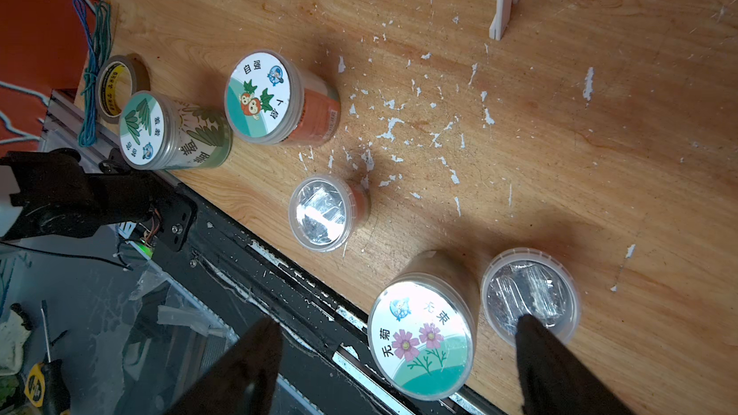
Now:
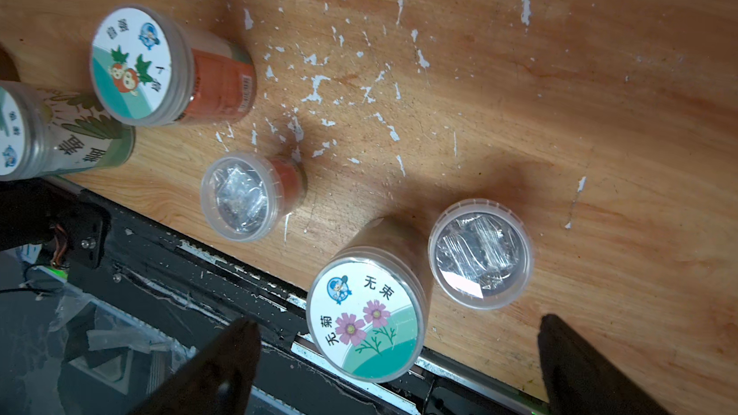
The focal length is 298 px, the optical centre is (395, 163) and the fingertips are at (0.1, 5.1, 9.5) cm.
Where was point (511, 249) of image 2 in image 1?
[559, 300]
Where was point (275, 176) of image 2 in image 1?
[352, 199]
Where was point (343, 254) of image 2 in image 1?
[405, 277]
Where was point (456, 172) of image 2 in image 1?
[508, 220]
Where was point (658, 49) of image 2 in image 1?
[714, 138]
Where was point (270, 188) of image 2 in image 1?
[348, 209]
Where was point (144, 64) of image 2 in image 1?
[267, 96]
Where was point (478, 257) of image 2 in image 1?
[526, 302]
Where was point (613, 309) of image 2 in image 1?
[655, 380]
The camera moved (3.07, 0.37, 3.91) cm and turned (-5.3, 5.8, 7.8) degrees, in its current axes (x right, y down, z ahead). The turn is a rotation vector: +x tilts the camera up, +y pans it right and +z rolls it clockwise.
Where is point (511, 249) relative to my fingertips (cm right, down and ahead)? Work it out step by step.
In image 1: (559, 300)
Lens distortion: small
Corrected for the turn = (559, 300) rotated by (5.3, -5.8, -7.8) degrees = (531, 243)
Parallax in x = 531 - 511 = 20 px
Pixels from centre = 531 - 395 = 136 px
Depth = (focal length * move right - pixels from centre * move ahead) / parallax = (298 * 3.07 - 136 * 3.91) / 20 = (914.86 - 531.76) / 20 = 383.1 / 20 = 19.2 cm
Right of the camera ≈ 7.4 cm
Down from the camera ≈ 5.2 cm
From the fingertips = (right, down, depth) - fingertips = (7.4, 5.2, 19.2) - (0.1, 5.1, 9.5) = (7.3, 0.1, 9.7) cm
Between the fingers? no
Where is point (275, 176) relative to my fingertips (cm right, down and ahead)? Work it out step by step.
In image 1: (352, 199)
Lens distortion: small
Corrected for the turn = (352, 199) rotated by (5.3, -5.8, -7.8) degrees = (325, 179)
Parallax in x = 325 - 275 = 50 px
Pixels from centre = 325 - 395 = -70 px
Depth = (focal length * move right - pixels from centre * move ahead) / parallax = (298 * 3.07 - (-70) * 3.91) / 50 = (914.86 - (-273.7)) / 50 = 1188.56 / 50 = 23.8 cm
Right of the camera = (x - centre x) * depth / focal length = (275 - 395) * 23.8 / 298 = -9.6 cm
Down from the camera = (y - centre y) * depth / focal length = (176 - 163) * 23.8 / 298 = 1.0 cm
From the fingertips = (right, down, depth) - fingertips = (-9.6, 1.0, 23.8) - (0.1, 5.1, 9.5) = (-9.7, -4.1, 14.3) cm
Between the fingers? no
